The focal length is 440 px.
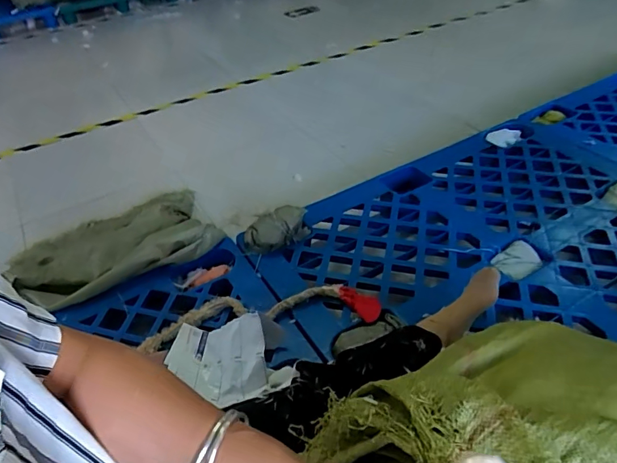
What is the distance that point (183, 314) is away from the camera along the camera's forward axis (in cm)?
108.6

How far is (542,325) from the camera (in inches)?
22.31

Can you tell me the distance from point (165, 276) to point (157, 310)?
0.117 meters

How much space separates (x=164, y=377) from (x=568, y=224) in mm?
1305

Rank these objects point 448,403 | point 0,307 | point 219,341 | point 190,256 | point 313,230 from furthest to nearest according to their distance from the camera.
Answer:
point 313,230 → point 190,256 → point 219,341 → point 448,403 → point 0,307

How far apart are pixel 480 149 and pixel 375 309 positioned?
82.8 centimetres

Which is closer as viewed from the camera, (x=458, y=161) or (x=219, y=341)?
(x=219, y=341)

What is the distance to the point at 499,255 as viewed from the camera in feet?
4.048

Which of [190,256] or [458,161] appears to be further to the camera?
[458,161]

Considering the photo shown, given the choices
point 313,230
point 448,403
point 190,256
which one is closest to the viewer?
point 448,403

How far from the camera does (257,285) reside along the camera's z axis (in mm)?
1153

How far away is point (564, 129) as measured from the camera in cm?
167.4

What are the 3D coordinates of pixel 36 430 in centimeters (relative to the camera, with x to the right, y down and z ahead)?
(-17.6, 12.9, 27.4)

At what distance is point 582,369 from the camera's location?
480 millimetres

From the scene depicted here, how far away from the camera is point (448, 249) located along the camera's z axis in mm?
1240

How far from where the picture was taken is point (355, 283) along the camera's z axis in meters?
1.179

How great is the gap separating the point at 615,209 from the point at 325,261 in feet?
2.869

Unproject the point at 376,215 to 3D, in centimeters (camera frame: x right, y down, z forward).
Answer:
(20.9, -5.0, 139.3)

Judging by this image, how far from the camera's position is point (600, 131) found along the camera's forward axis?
1.660 metres

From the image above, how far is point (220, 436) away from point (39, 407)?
0.409ft

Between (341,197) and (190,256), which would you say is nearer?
(190,256)

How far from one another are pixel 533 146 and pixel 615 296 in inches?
25.26

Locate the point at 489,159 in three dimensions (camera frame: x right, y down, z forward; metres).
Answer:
(0.612, -0.244, 1.558)
